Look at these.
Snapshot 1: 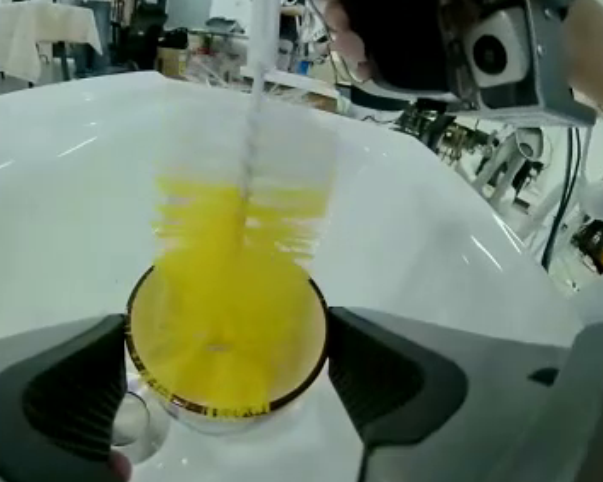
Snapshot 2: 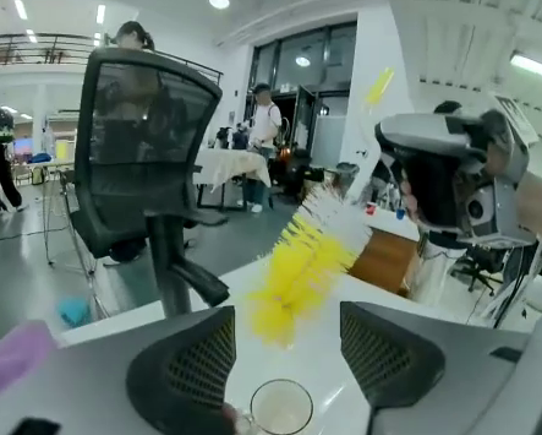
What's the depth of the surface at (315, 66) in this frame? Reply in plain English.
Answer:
The camera is 3.83 m from the surface at (315, 66).
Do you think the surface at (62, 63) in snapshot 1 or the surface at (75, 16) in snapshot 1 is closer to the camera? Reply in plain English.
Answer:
The surface at (75, 16) in snapshot 1, I think.
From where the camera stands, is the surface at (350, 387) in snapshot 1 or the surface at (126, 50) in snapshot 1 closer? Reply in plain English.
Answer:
Going with the surface at (350, 387) in snapshot 1.
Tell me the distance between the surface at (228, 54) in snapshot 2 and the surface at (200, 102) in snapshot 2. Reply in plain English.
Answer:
Around 6.95 m, point to point.
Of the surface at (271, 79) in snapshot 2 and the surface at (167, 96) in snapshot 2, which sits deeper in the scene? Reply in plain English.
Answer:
It's the surface at (271, 79) in snapshot 2.
